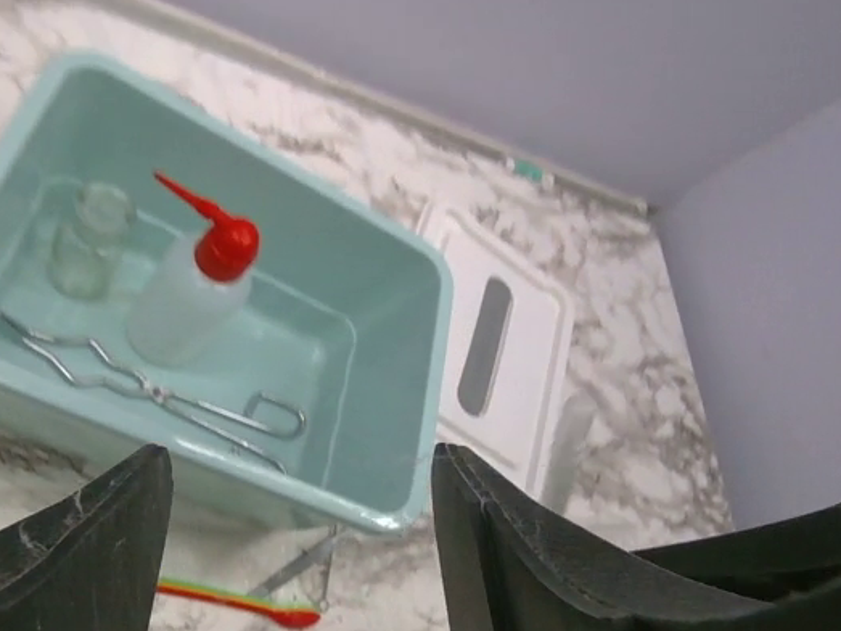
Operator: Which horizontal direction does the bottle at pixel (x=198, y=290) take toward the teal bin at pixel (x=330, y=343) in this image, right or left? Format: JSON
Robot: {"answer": "right"}
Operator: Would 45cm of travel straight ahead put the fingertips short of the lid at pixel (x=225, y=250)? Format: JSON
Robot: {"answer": false}
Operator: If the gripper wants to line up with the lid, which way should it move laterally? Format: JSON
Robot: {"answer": "left"}
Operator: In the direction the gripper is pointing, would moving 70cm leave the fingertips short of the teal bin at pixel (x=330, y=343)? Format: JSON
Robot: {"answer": false}
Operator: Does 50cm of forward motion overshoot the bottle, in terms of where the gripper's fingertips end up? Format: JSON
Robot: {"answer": true}
